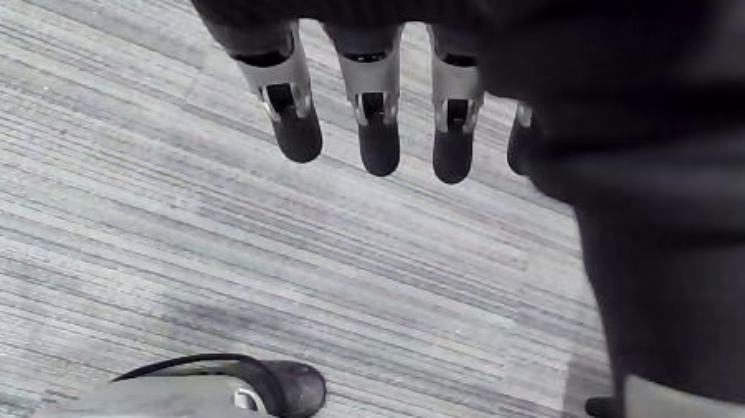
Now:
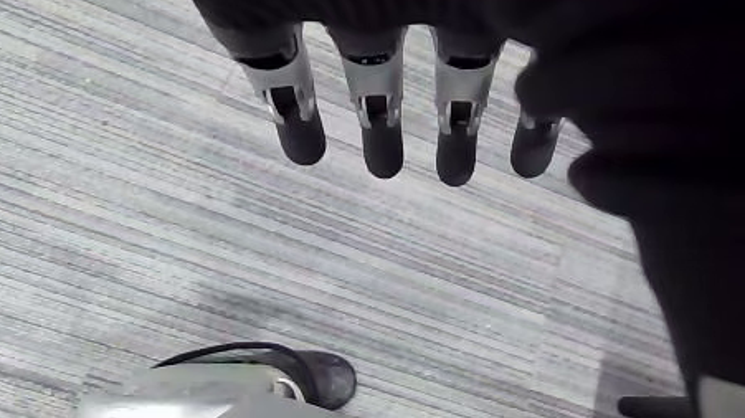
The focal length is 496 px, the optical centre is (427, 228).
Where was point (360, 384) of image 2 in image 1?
[331, 392]
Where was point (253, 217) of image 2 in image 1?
[219, 226]
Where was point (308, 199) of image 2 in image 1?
[275, 207]
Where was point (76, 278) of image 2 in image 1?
[34, 291]
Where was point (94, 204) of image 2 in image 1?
[53, 215]
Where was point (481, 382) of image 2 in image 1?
[451, 387]
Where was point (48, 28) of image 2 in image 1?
[4, 36]
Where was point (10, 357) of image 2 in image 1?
out of view
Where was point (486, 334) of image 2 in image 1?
[456, 339]
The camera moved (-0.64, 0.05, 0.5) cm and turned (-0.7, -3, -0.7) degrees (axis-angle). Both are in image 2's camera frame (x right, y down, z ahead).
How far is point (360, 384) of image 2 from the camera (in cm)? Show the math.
In image 1: (331, 392)
Lens distortion: small
Corrected for the turn = (331, 392) rotated by (0.7, 3, 0.7) degrees = (356, 383)
Parallax in x = 356 − 360 = -4 px, too small to triangulate
Depth by eye ≈ 55.6 cm
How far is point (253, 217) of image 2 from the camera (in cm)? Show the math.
In image 1: (219, 226)
Lens distortion: small
Corrected for the turn = (219, 226) rotated by (0.7, 3, 0.7) degrees = (249, 218)
Parallax in x = 249 − 253 = -4 px, too small to triangulate
Depth by eye ≈ 56.8 cm
